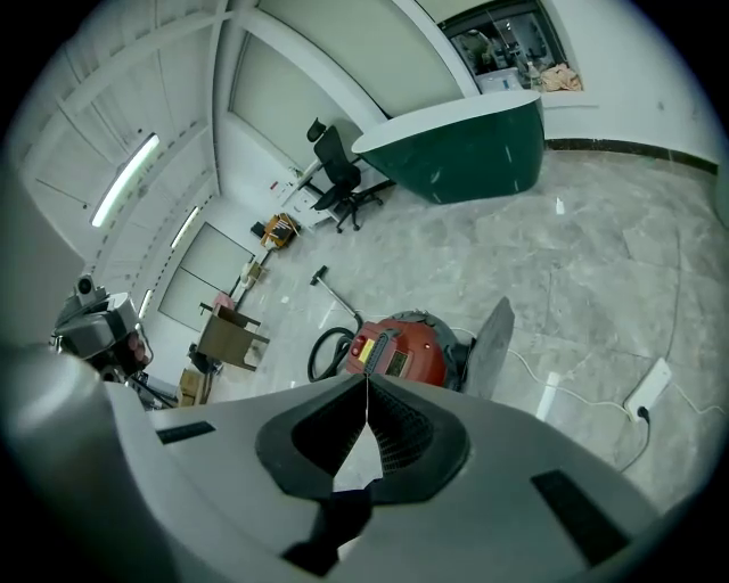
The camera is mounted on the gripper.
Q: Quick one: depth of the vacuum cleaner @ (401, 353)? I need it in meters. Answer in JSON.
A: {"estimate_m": 0.348}
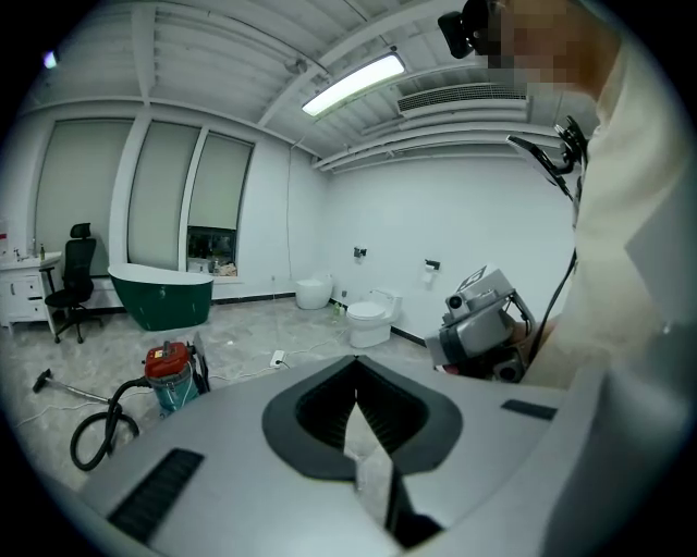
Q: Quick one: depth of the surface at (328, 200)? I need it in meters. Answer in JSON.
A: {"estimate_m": 3.010}
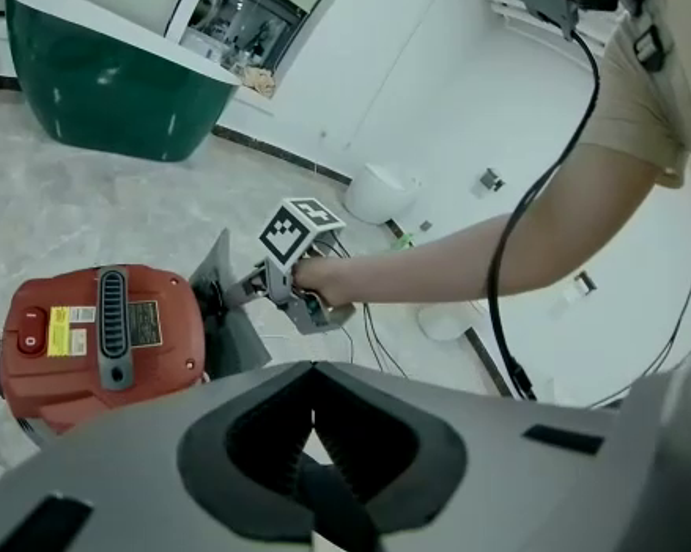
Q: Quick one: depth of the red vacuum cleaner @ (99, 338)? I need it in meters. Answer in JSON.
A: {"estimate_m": 0.160}
